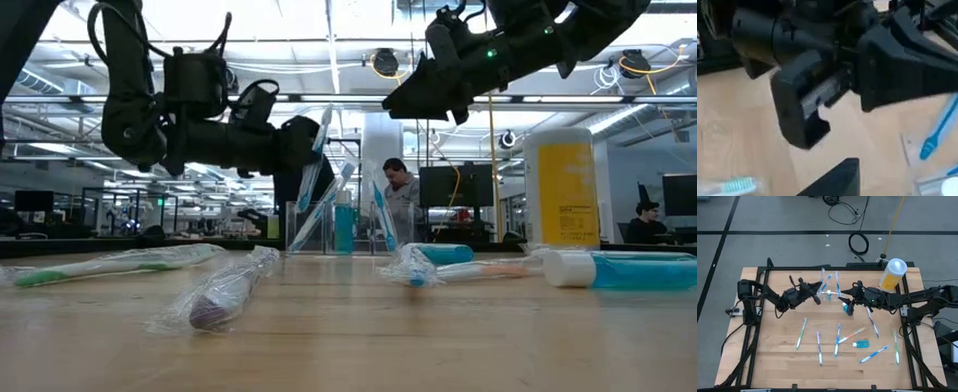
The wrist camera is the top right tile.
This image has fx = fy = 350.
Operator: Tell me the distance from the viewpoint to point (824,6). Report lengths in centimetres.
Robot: The depth is 24.4 centimetres.
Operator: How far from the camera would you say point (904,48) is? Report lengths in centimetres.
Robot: I'd estimate 23.3 centimetres.
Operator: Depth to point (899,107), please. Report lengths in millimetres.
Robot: Somewhere near 448 millimetres.
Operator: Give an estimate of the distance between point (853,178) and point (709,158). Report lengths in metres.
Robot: I get 0.355 metres.
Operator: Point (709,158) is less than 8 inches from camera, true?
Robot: No
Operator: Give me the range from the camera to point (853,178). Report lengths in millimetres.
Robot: The camera is 88 millimetres from point (853,178).
